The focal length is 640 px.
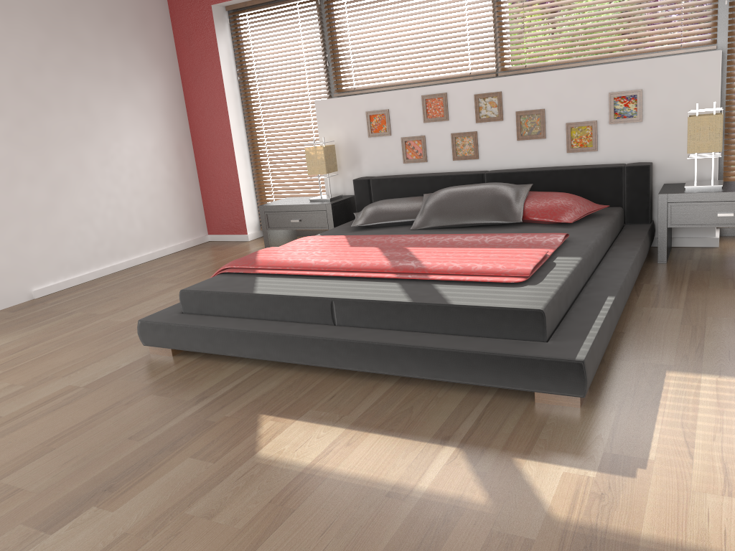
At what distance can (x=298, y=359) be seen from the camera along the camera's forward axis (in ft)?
9.07

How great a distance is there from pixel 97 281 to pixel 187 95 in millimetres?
1994

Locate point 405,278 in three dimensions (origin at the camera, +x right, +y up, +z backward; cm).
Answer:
(18, -1, -291)

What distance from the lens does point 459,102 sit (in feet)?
15.2

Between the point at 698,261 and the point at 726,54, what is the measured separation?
1.37 m

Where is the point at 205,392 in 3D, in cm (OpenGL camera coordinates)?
(-69, -50, -271)

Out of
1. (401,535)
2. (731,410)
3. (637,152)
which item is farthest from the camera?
(637,152)

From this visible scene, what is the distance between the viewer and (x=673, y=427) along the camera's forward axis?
204cm

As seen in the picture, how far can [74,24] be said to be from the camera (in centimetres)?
493

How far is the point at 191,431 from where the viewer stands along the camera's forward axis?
238 centimetres

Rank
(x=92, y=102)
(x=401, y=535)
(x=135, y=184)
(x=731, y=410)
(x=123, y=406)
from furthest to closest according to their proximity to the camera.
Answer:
1. (x=135, y=184)
2. (x=92, y=102)
3. (x=123, y=406)
4. (x=731, y=410)
5. (x=401, y=535)

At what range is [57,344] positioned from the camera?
11.7ft

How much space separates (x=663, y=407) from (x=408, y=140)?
3.16m

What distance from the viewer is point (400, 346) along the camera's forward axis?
250 cm

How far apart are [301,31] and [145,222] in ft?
6.98

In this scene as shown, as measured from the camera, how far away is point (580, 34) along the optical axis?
442 centimetres

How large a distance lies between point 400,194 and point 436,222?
890 mm

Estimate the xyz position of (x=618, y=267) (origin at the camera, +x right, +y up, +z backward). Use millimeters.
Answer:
(1256, 38, -3187)

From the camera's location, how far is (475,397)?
2.40 metres

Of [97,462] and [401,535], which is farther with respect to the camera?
[97,462]

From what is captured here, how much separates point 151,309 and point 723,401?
10.6ft

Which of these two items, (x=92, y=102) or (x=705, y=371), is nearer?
(x=705, y=371)

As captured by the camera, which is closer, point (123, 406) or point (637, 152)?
point (123, 406)
